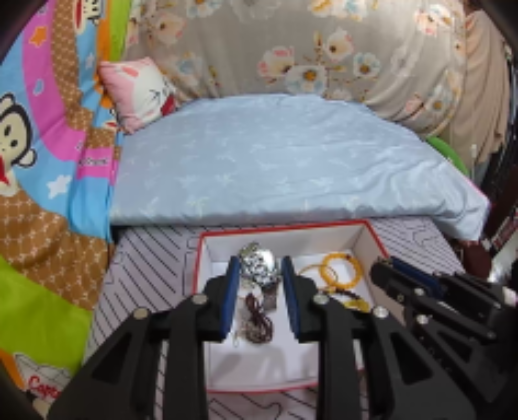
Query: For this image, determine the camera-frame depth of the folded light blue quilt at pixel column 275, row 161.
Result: 430mm
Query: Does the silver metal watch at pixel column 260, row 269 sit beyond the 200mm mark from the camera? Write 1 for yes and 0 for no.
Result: 0
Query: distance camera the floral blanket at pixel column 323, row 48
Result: 681mm
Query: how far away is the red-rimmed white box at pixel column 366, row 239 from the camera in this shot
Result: 254mm
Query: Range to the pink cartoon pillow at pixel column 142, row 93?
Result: 584mm
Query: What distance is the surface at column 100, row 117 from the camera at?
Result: 455mm
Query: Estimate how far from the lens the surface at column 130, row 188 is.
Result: 348mm
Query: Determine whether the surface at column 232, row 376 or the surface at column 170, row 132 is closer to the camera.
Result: The surface at column 232, row 376
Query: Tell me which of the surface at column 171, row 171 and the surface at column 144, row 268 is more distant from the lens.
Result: The surface at column 171, row 171
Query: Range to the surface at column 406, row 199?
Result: 349mm
